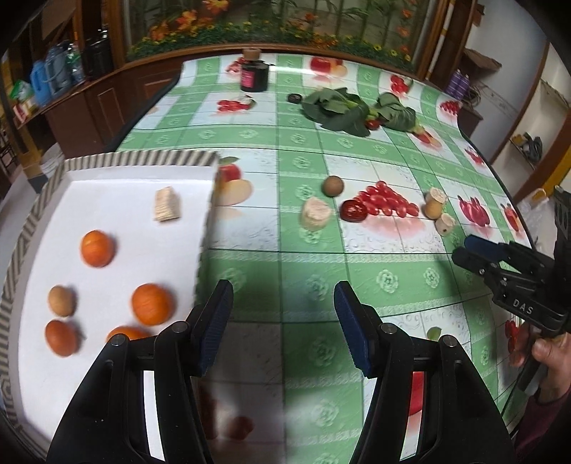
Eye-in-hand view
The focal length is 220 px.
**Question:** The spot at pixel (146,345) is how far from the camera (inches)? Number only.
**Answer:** 2.6

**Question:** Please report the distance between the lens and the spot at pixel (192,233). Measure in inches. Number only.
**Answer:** 7.0

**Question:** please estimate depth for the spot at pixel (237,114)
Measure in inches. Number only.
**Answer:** 12.0

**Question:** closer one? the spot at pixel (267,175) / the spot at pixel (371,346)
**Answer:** spot at pixel (371,346)

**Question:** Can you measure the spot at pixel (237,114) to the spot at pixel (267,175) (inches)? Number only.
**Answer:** 6.0

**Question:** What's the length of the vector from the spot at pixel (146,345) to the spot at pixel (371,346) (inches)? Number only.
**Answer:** 3.4

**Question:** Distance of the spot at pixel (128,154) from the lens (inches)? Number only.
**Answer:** 7.0

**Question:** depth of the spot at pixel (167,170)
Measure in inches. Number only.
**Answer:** 7.8

